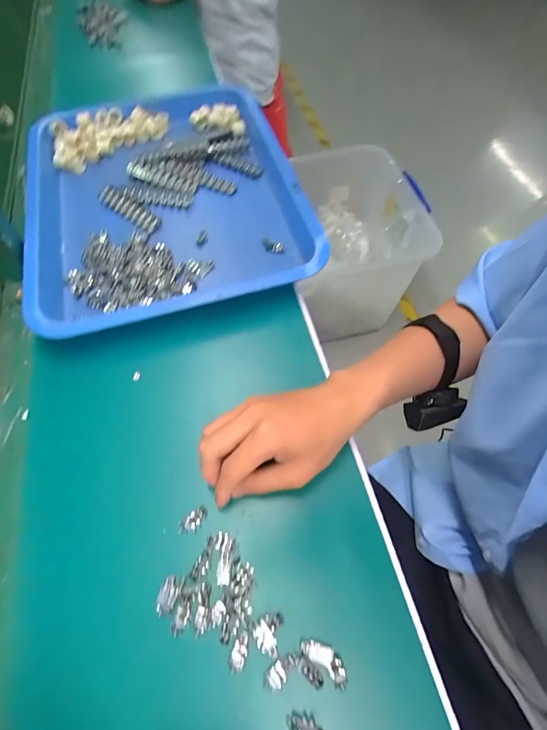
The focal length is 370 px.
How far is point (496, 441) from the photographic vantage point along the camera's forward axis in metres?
0.315

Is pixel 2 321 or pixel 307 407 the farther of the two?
pixel 2 321

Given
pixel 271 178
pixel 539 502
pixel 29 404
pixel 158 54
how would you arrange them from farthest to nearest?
pixel 158 54 > pixel 271 178 > pixel 29 404 > pixel 539 502

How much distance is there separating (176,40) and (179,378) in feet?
3.334

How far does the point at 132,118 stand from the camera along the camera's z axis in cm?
58.0

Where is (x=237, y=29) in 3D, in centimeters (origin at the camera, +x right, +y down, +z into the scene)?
(-10.3, -94.7, 104.6)

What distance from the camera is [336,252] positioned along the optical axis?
1032 mm

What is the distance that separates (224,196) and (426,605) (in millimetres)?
596

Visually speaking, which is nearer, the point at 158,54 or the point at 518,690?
the point at 518,690

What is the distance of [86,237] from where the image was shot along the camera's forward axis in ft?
1.591

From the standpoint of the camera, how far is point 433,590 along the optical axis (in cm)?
46.0

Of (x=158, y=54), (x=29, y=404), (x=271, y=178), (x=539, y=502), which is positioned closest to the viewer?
(x=539, y=502)

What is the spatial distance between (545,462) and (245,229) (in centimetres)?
40.1

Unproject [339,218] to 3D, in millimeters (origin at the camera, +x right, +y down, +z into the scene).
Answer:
(230, -509, 1291)

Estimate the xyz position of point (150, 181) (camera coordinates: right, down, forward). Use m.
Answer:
(-0.177, -0.262, 0.530)

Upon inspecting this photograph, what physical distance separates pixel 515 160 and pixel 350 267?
1981 millimetres

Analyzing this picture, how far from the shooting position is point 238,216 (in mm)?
491

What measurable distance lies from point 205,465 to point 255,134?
1.628 feet

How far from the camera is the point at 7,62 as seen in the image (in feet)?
3.662

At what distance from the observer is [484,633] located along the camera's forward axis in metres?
0.401

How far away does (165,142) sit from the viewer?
579 millimetres

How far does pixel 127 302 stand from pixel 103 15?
849 millimetres

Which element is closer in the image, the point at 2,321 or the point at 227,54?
the point at 2,321
